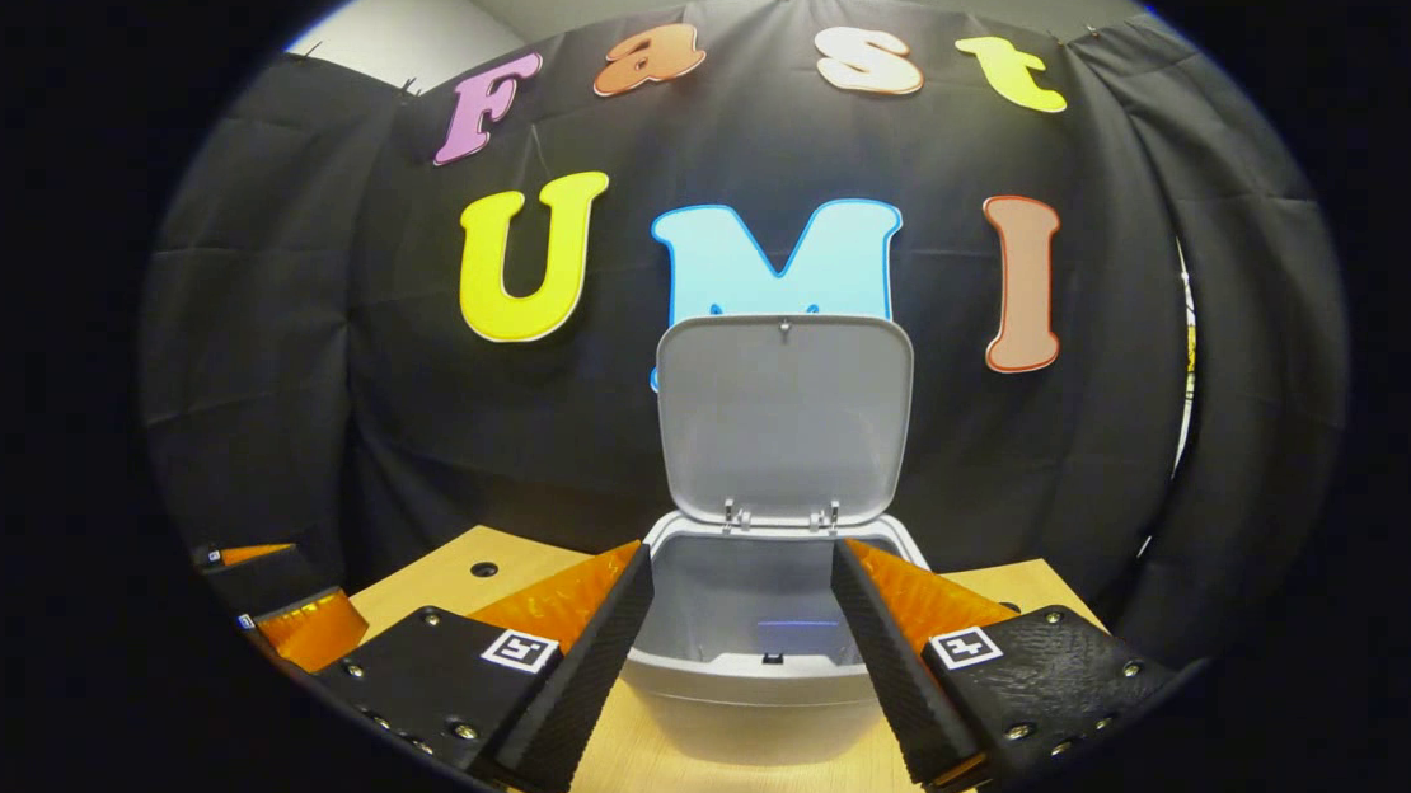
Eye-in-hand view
The real width of the lid is roughly 192 mm.
The z-distance from the camera to the lid is 294 mm.
